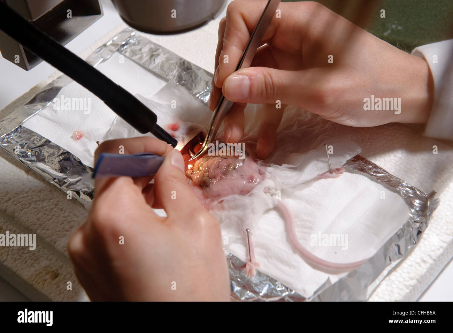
Q1. What's the z-distance of the dissection pin seen at (249, 244) from the camera? Tell me briefly.
A1. 35.1 cm or so.

